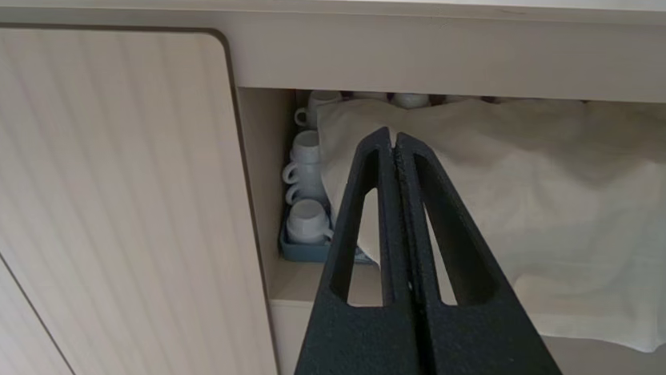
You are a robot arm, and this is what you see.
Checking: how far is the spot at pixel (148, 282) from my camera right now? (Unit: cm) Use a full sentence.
The distance from the camera to the spot at pixel (148, 282) is 82.4cm.
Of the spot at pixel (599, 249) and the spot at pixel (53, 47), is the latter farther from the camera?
No.
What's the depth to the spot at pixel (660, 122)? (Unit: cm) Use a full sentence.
From the lens, the spot at pixel (660, 122) is about 81.9cm away.
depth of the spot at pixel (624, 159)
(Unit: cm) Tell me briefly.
The camera depth at the spot at pixel (624, 159) is 76.0cm.
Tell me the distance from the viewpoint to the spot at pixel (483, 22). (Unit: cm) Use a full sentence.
The camera sees the spot at pixel (483, 22) at a depth of 51.3cm.
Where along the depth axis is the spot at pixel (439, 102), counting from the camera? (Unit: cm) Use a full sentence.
The photo places the spot at pixel (439, 102) at a depth of 89.7cm.
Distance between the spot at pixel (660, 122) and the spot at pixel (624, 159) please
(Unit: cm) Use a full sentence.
distance from the spot at pixel (660, 122) to the spot at pixel (624, 159) is roughly 12.8cm
